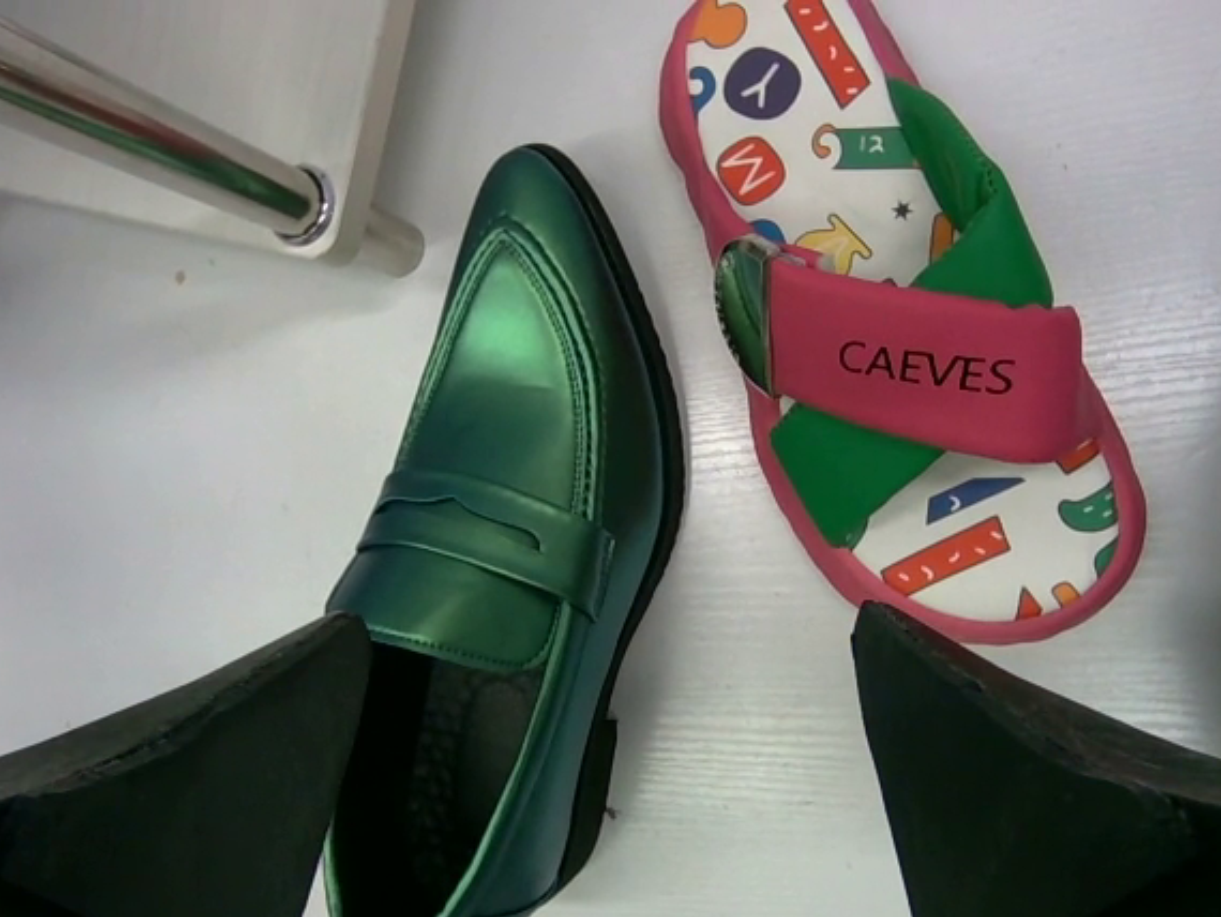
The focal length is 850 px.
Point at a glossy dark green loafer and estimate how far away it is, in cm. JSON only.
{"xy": [508, 566], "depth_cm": 28.4}
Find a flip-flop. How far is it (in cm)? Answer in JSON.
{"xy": [821, 161], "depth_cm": 28.4}
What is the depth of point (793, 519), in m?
0.308
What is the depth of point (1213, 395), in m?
0.282
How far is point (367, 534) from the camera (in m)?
0.302
